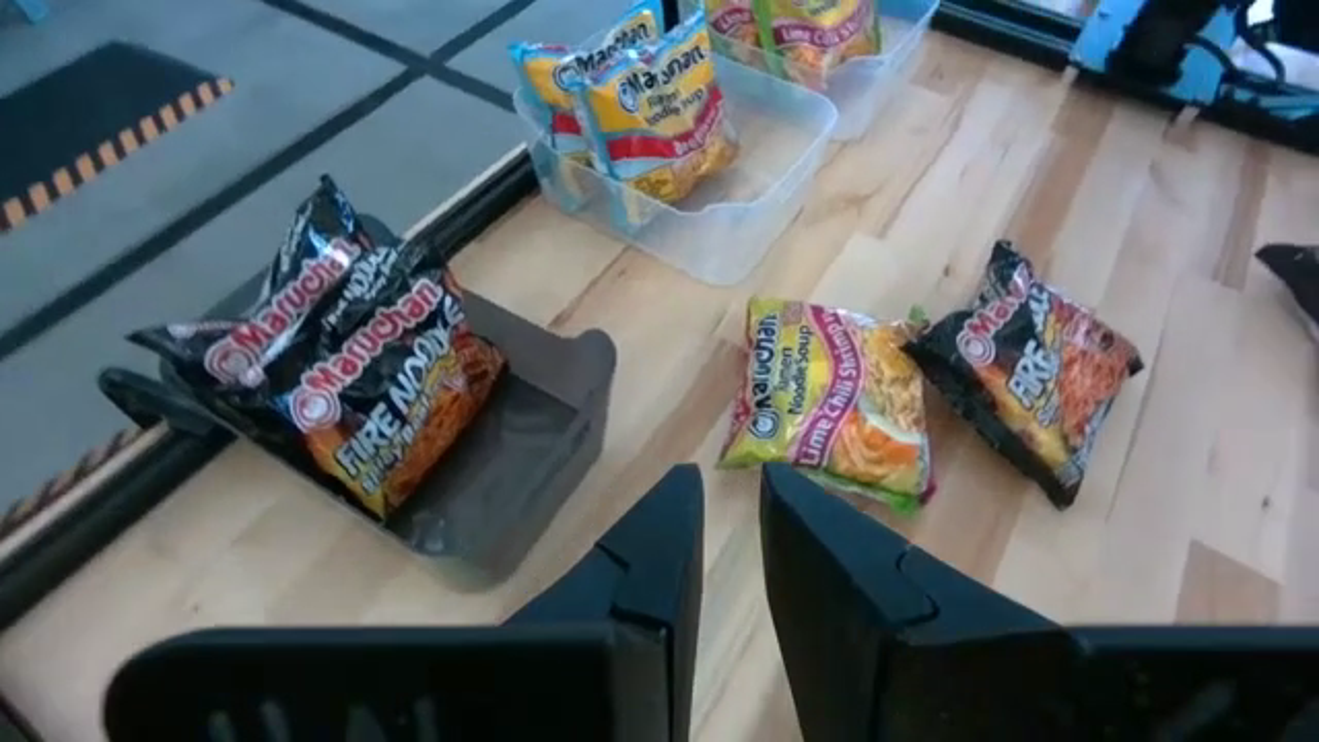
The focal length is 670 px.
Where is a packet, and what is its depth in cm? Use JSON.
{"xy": [1023, 359], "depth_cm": 38.1}
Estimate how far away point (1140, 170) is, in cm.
55.6
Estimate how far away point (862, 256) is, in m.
0.49
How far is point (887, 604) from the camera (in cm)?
6.2
